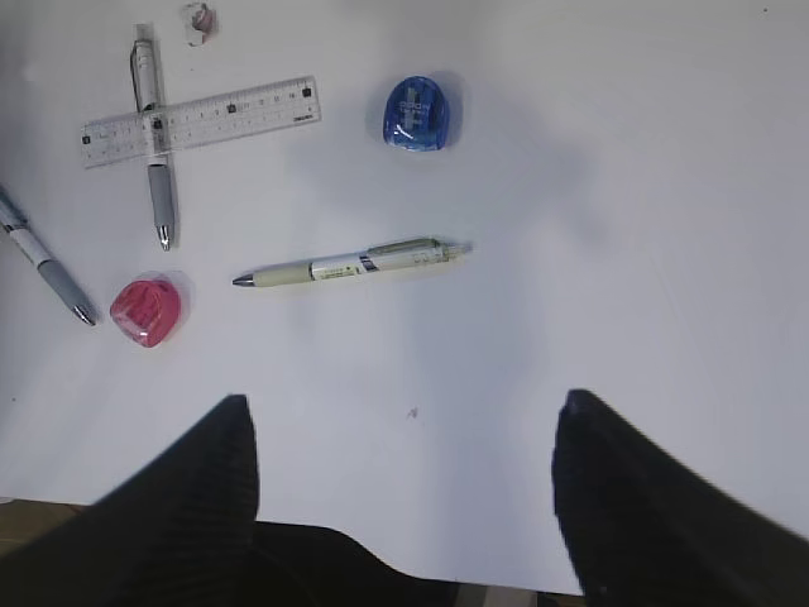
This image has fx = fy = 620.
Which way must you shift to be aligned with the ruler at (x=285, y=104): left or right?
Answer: Left
